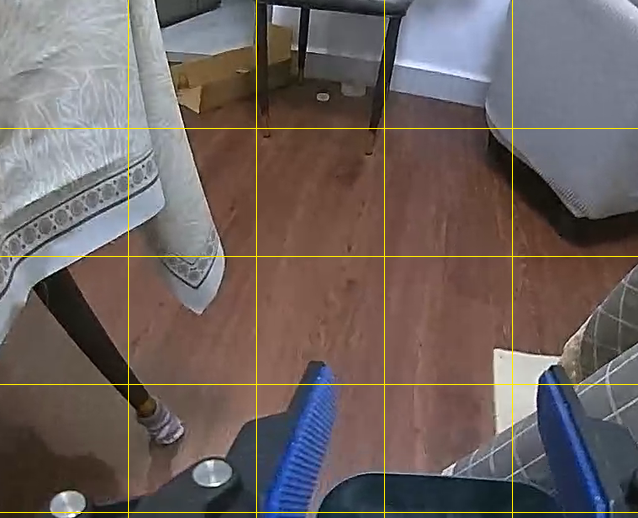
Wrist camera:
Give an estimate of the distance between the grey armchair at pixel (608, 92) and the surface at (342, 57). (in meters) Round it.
1.02
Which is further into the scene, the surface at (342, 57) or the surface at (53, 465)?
surface at (342, 57)
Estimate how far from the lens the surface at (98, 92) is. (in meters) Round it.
0.33
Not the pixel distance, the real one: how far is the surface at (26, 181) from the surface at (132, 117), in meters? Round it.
0.10
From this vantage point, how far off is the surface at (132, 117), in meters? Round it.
0.36
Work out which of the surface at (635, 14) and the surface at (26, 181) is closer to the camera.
surface at (26, 181)
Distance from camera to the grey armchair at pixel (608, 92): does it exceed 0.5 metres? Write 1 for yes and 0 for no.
1
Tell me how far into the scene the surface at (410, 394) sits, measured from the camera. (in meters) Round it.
0.81
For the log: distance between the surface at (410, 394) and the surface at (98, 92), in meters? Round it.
0.66
